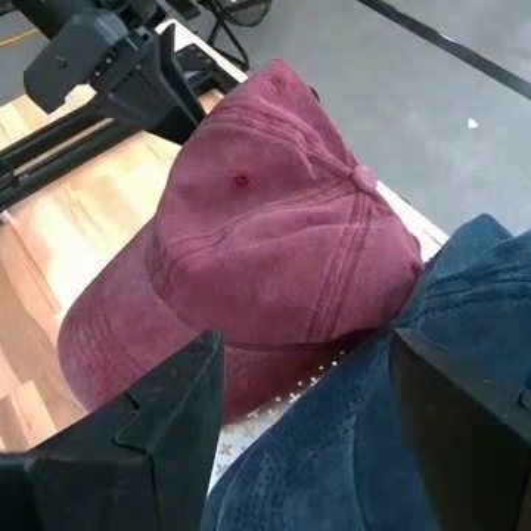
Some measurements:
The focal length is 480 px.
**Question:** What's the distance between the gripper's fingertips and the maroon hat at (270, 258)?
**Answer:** Approximately 12.0 cm

